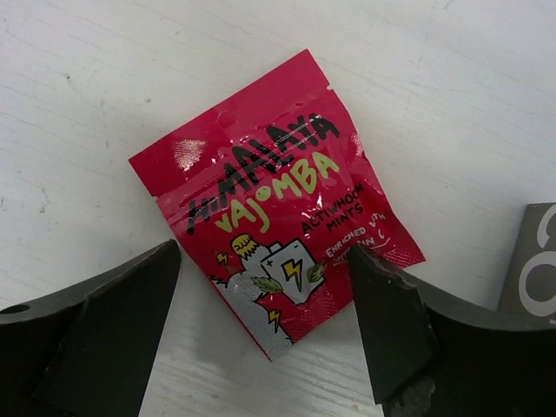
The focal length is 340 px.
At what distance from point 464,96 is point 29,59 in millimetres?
198

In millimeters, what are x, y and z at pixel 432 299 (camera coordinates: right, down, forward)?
(39, 22, 86)

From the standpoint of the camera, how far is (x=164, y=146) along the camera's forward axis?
14.3 cm

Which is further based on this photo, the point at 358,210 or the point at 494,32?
the point at 494,32

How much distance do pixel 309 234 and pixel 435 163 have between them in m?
0.07

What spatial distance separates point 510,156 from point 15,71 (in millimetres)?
228

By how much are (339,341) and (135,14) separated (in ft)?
0.57

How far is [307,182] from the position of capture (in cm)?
13.8

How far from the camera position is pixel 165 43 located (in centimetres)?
15.2

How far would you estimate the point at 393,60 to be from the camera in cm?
15.7

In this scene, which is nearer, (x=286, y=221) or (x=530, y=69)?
(x=286, y=221)

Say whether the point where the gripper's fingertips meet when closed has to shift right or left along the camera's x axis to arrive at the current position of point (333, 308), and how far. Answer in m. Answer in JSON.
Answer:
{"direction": "right", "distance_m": 0.030}

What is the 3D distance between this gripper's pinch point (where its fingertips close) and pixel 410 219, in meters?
0.07

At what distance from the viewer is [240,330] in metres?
0.15

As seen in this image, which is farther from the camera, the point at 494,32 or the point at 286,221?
the point at 494,32

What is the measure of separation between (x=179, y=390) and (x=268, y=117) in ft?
0.41

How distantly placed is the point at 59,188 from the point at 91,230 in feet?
0.08

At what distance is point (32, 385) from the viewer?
6.3 centimetres

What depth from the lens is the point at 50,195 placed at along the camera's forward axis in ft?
0.48

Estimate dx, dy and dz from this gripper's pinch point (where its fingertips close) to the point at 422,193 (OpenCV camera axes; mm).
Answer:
(72, -26, 6)

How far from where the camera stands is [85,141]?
149mm

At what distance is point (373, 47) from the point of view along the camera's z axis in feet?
0.51

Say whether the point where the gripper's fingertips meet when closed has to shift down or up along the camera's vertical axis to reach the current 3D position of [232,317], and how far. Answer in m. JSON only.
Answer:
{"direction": "down", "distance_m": 0.029}

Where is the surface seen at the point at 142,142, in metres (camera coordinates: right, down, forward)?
(-0.060, -0.032, 0.150)

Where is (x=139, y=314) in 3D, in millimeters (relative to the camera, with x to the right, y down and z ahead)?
(-44, 32, 106)
